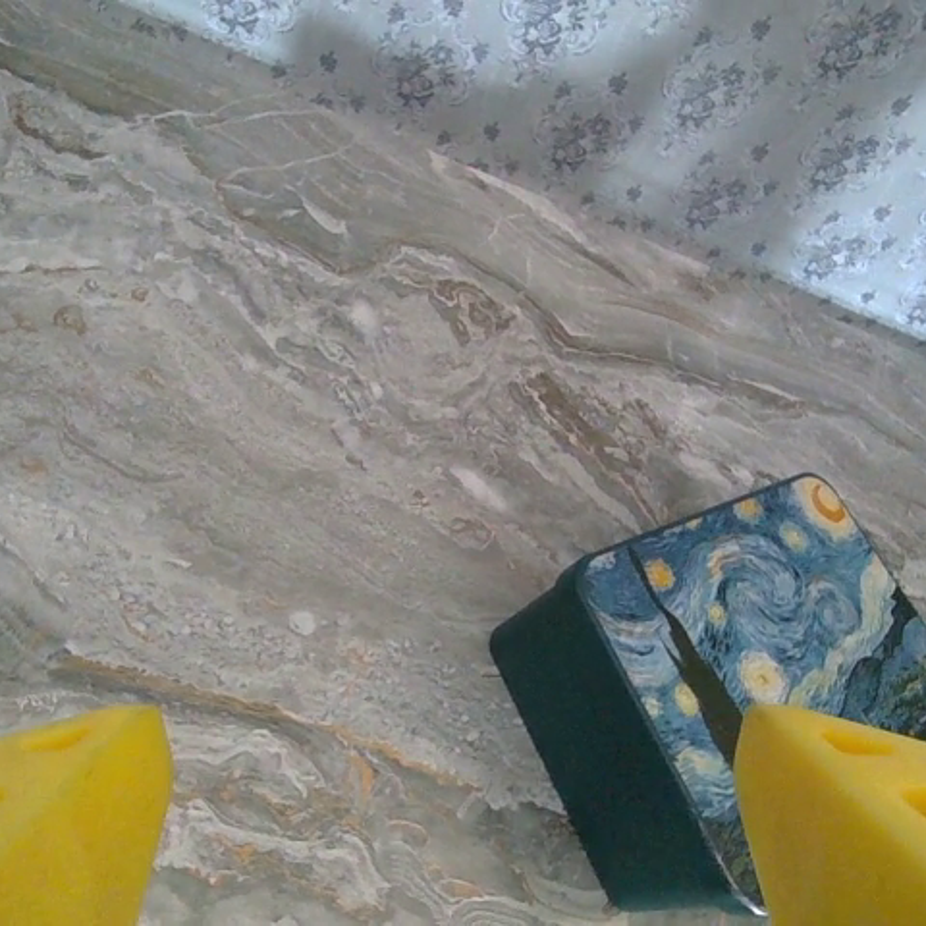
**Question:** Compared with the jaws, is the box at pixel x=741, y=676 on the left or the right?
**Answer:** right

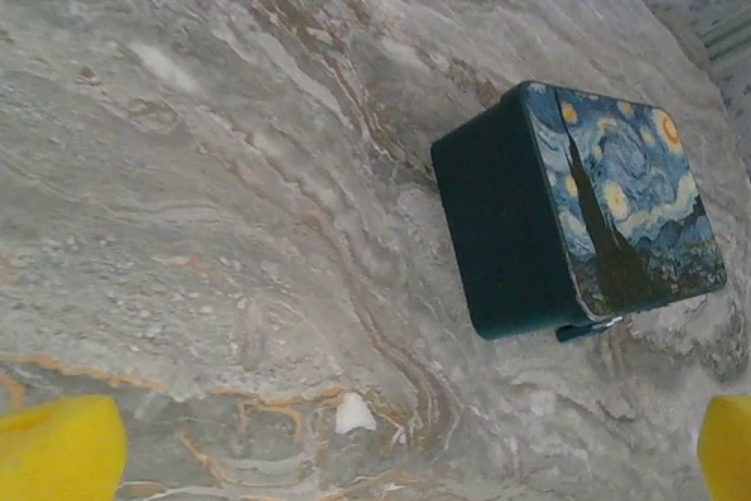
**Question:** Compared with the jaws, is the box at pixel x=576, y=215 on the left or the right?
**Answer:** right

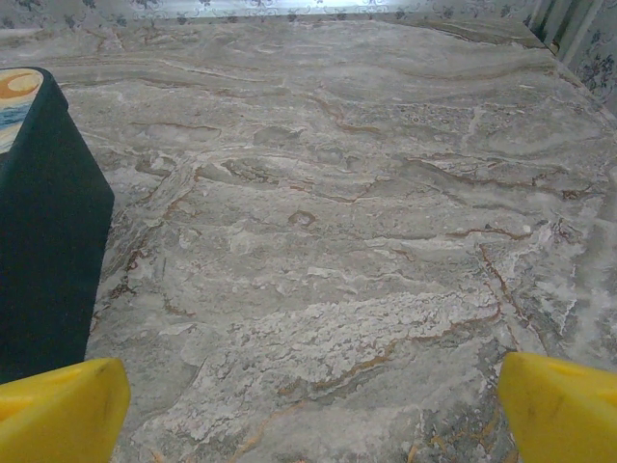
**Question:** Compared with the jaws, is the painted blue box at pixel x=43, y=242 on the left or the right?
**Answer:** left

